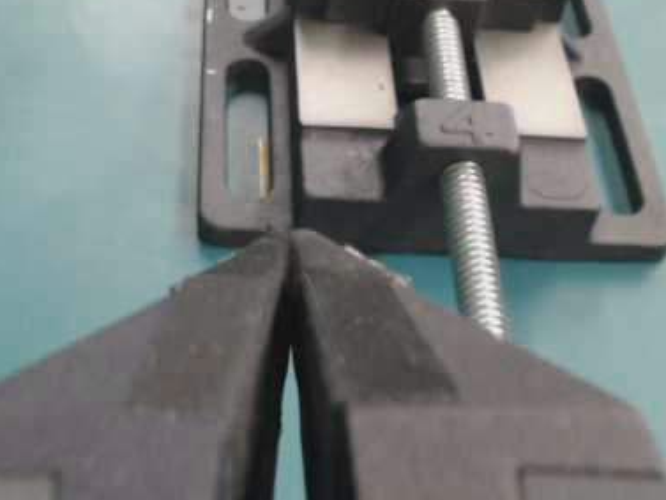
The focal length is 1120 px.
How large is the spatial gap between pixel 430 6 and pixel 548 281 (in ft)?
0.35

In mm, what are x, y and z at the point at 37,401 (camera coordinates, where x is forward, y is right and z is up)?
(86, -23, -12)

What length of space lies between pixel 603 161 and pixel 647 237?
0.05 metres

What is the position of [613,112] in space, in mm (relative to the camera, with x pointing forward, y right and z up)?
(436, 107, 53)

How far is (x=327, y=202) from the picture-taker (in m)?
0.36

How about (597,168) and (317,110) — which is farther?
(597,168)

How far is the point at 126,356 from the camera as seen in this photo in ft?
0.32

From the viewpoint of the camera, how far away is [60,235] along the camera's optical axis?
0.37 m

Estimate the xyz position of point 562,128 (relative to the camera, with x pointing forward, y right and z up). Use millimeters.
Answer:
(393, 79, 42)

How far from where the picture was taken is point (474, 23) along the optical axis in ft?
1.34

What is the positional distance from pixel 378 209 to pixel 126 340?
267 mm

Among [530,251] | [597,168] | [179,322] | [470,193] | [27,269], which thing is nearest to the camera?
[179,322]

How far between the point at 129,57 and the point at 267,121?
0.06 metres

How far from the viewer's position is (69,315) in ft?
1.16

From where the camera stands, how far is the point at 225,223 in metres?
0.37

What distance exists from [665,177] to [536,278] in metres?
0.08

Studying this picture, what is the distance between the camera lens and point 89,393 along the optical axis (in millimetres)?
89

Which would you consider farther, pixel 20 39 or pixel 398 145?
pixel 20 39

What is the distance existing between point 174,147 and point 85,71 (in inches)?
2.05

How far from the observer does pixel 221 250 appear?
0.38 metres

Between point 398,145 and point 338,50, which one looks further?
point 338,50

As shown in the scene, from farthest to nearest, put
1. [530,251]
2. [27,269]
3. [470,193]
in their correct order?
[530,251]
[27,269]
[470,193]

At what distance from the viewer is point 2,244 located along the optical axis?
368 millimetres
